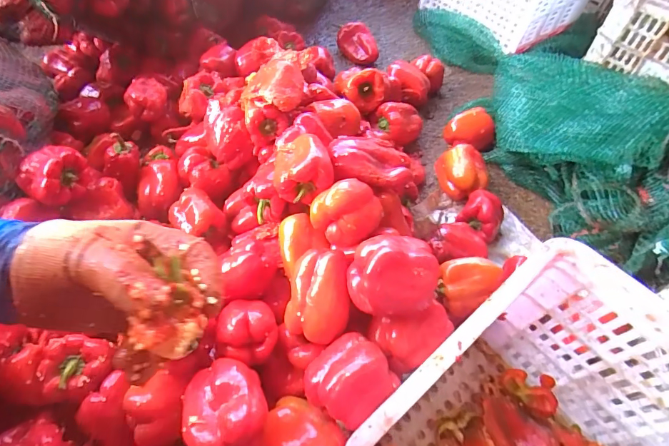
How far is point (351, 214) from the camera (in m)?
0.54
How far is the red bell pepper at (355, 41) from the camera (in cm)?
113.3
